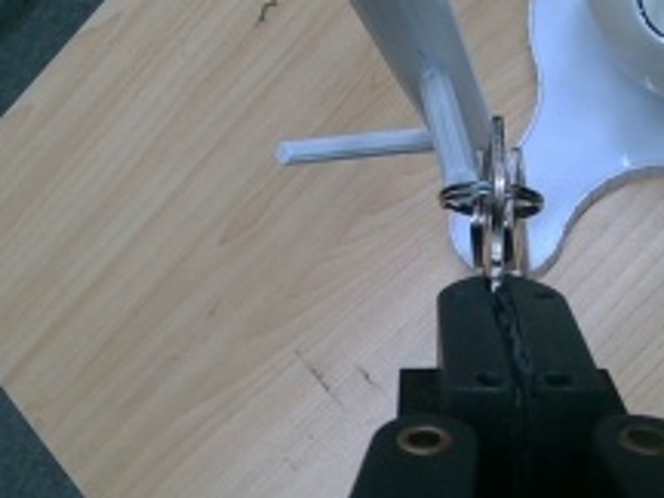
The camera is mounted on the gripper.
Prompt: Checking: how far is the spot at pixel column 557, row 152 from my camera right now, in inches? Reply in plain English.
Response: The spot at pixel column 557, row 152 is at a depth of 13 in.

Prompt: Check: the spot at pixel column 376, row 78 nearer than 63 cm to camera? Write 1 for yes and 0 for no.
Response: 1

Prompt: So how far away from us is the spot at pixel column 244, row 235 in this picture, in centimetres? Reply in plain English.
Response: The z-distance from the camera to the spot at pixel column 244, row 235 is 40 cm.

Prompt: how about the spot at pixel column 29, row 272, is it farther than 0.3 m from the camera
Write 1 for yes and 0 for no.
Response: 1

